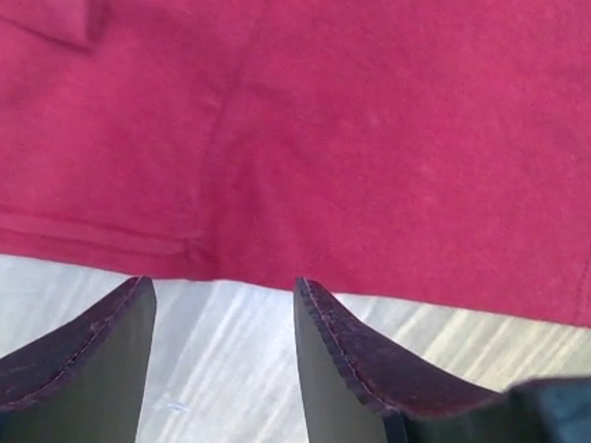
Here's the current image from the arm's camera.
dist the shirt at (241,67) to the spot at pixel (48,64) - 6.1 cm.
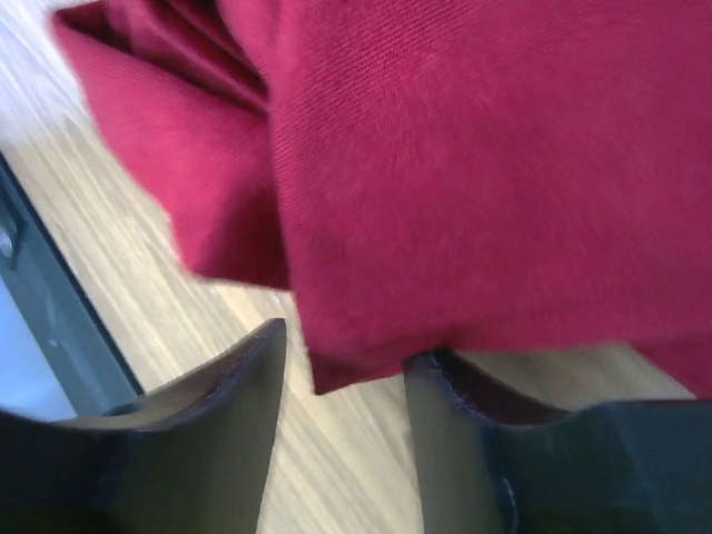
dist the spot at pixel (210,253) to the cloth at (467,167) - 5.5 cm.
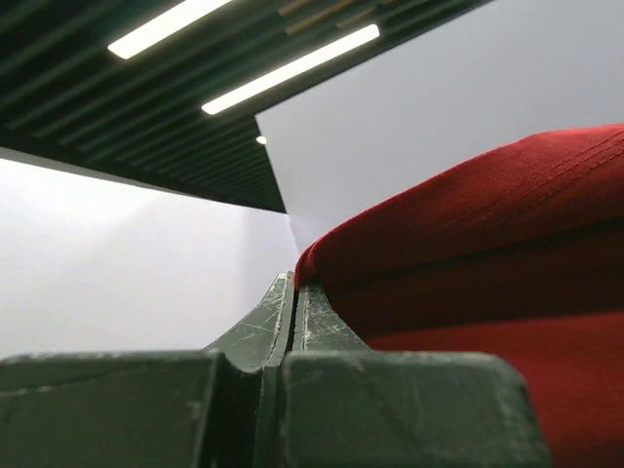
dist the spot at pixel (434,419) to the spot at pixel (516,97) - 114.6 cm.
